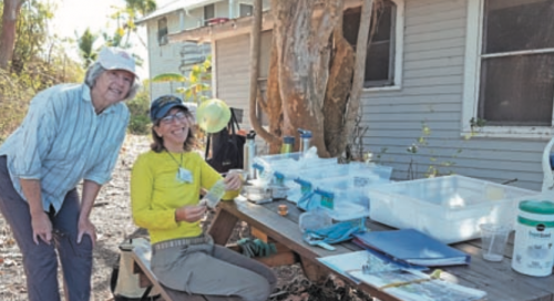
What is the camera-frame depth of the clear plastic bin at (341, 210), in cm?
199.9
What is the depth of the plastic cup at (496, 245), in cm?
152.1
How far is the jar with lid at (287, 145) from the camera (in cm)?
304.9
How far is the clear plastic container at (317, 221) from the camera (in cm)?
187.1
